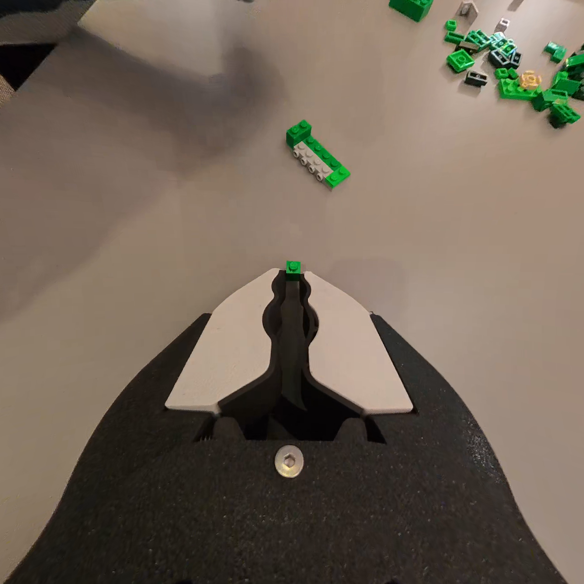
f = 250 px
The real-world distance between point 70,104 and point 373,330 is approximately 25.4 cm.
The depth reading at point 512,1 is 22.8 cm.
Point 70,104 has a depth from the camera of 17.5 cm.
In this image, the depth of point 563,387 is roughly 14.2 cm.
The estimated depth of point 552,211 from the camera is 17.2 cm.
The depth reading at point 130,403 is 6.3 cm.
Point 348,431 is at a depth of 5.8 cm.
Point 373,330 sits 8.7 cm from the camera.
